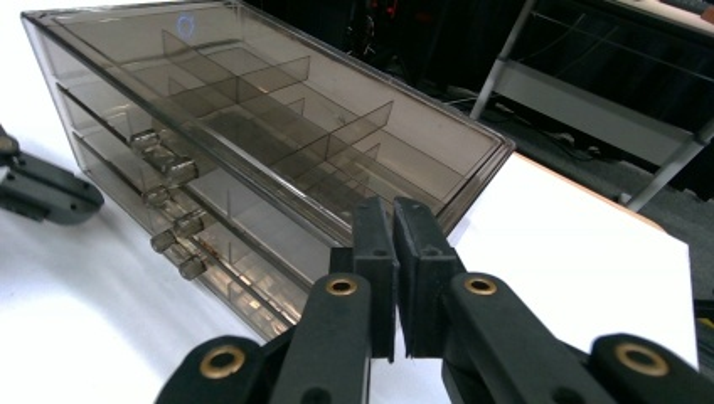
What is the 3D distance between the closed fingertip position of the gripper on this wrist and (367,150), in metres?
0.127

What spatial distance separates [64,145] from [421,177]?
263mm

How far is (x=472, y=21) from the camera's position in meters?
1.757

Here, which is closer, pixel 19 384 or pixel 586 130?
pixel 19 384

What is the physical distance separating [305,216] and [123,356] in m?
0.133

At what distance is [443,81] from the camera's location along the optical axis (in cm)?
198.7

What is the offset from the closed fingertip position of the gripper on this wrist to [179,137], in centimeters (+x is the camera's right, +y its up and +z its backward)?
(-8.2, 3.3, -3.9)

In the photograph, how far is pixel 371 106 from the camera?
242 mm

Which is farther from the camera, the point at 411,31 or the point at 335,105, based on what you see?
the point at 411,31

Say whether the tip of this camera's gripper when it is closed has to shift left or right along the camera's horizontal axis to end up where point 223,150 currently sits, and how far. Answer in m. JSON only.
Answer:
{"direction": "left", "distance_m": 0.061}

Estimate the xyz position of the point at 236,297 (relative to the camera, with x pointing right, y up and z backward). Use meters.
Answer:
(-0.063, -0.050, -0.192)

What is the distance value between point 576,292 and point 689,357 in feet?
0.253

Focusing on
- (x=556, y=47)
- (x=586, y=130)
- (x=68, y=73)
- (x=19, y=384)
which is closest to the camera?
(x=19, y=384)

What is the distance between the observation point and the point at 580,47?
1645mm

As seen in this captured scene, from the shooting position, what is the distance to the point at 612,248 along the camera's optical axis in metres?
0.318

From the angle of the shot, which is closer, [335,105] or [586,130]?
[335,105]

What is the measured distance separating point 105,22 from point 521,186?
0.352m

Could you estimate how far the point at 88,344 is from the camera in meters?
0.178

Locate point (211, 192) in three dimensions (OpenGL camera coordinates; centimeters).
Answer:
(-6.3, 0.4, -15.8)

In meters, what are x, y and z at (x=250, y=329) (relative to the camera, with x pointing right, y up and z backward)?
(-0.058, -0.070, -0.200)

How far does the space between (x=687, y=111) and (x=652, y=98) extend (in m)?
0.147

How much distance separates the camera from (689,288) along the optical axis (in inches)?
11.80

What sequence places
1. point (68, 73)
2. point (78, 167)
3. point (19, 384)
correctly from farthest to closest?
1. point (78, 167)
2. point (68, 73)
3. point (19, 384)

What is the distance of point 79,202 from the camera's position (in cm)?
19.3

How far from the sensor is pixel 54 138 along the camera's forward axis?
10.75 inches

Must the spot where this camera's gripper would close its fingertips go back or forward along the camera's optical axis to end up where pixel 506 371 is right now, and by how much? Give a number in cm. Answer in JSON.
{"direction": "back", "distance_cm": 6.3}

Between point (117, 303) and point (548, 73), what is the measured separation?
1990mm
